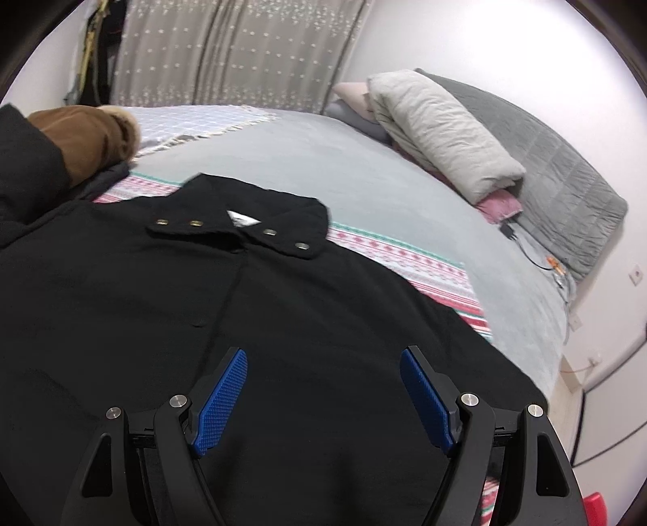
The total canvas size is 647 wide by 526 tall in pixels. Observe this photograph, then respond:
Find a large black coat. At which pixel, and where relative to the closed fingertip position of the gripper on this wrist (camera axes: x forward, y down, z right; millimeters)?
(283, 324), offset (102, 3, -41)

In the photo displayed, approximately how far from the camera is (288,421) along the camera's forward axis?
172 millimetres

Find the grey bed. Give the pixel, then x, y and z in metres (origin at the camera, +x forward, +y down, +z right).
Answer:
[364,170], at (0.726, -0.358, 0.124)

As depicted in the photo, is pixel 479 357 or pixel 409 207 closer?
pixel 479 357

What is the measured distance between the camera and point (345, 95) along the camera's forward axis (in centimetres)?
124.7

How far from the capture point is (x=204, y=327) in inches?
7.96

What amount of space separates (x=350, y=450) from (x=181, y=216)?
1.076 feet

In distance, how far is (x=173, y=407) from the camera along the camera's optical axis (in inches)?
2.50

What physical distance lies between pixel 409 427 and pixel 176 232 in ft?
1.081

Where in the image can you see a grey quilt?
(558,190)

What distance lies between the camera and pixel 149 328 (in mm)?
178

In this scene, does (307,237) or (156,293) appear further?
(307,237)

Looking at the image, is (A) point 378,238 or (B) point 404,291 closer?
(B) point 404,291

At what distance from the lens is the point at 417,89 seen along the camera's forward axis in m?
0.951

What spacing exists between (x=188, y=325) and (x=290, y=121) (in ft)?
3.722

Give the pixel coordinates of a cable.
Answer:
(529, 257)

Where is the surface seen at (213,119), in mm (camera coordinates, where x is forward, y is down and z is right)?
(788, -679, -466)

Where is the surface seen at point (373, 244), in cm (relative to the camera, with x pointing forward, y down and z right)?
(43.6, -6.9, 8.6)

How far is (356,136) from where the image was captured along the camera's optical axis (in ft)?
3.620

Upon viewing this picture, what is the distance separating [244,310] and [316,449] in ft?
0.464

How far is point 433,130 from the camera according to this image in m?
0.940
